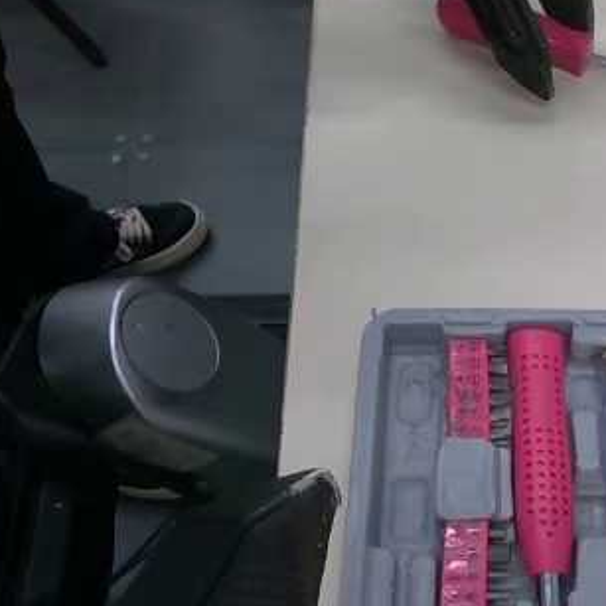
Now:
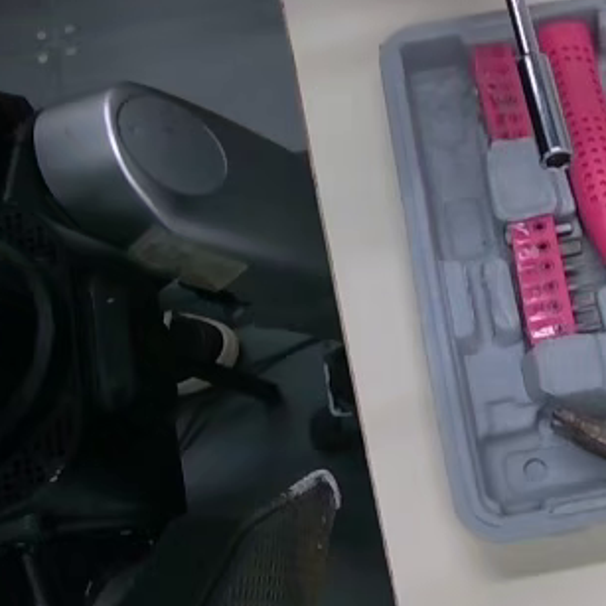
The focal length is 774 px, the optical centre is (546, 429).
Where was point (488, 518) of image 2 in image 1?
out of view
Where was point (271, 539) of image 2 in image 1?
on the gripper
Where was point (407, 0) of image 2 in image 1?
[406, 272]
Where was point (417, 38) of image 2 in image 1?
[401, 321]
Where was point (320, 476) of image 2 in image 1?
on the gripper
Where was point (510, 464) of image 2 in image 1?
out of view
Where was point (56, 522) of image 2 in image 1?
out of view
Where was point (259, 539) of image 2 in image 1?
on the gripper
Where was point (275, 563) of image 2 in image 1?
on the gripper
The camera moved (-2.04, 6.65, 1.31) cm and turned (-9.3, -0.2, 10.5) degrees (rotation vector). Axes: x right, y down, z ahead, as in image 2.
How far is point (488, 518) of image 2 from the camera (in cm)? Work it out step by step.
In image 1: out of view, so can't triangulate
Estimated depth ≈ 24.1 cm
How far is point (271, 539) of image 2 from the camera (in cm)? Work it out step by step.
In image 1: it moves with the camera, so can't triangulate
Estimated depth ≈ 8.1 cm
